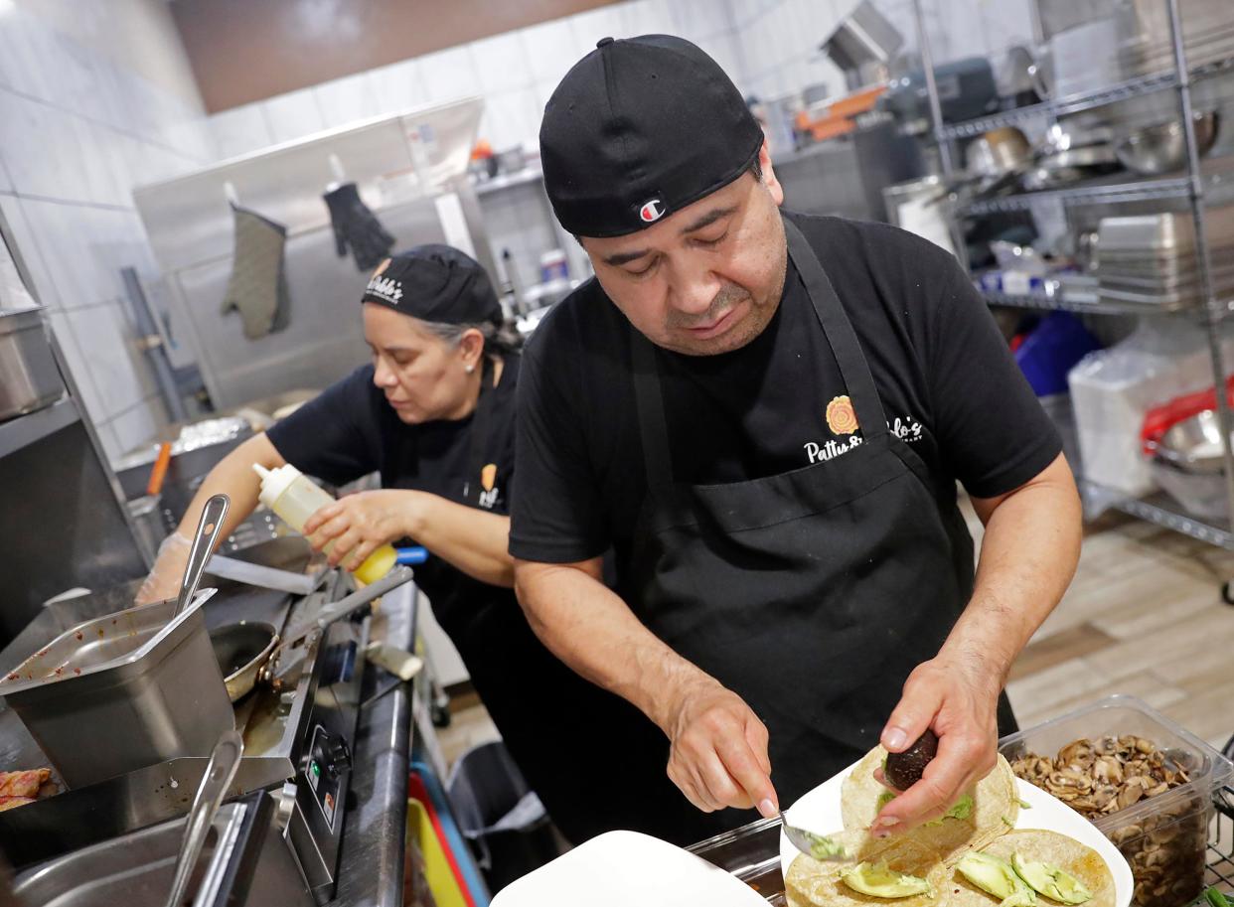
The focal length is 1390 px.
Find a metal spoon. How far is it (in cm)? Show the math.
Location: (202, 549)
Endpoints: (173, 620), (221, 495)
Apparent span = sqrt((221 - 173)^2 + (620 - 495)^2) = 134 px
Actual span ≈ 15.1 cm
Distance = focal length * actual span / apparent span = 1390 * 15.1 / 134 = 156.6 cm
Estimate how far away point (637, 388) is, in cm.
162.8
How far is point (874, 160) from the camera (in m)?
4.073
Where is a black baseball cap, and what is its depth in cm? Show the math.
Location: (641, 133)
Endpoints: (546, 188), (732, 84)
Apparent span = sqrt((732 - 546)^2 + (188 - 84)^2) = 213 px
Actual span ≈ 21.6 cm
Distance = focal length * actual span / apparent span = 1390 * 21.6 / 213 = 141.0 cm
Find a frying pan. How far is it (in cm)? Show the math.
Location: (264, 641)
Endpoints: (220, 668), (409, 571)
Apparent span = sqrt((409 - 220)^2 + (668 - 571)^2) = 212 px
Actual span ≈ 25.6 cm
Distance = focal length * actual span / apparent span = 1390 * 25.6 / 212 = 167.8 cm
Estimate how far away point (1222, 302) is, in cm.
285.7
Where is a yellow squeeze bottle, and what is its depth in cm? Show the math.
Location: (306, 504)
Endpoints: (253, 464), (386, 572)
Apparent span = sqrt((386 - 253)^2 + (572 - 464)^2) = 171 px
Actual span ≈ 23.8 cm
Distance = focal length * actual span / apparent span = 1390 * 23.8 / 171 = 193.5 cm
